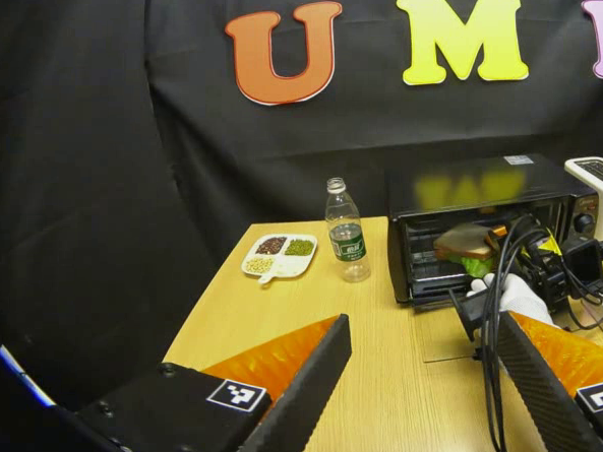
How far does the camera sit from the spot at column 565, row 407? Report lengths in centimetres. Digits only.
5.4
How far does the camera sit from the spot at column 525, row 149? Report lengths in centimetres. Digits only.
67.6
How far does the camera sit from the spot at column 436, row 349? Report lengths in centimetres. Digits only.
40.5
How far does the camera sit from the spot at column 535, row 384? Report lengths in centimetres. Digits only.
8.0
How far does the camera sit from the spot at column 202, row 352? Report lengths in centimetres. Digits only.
50.7
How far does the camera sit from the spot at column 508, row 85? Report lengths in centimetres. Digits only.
62.1
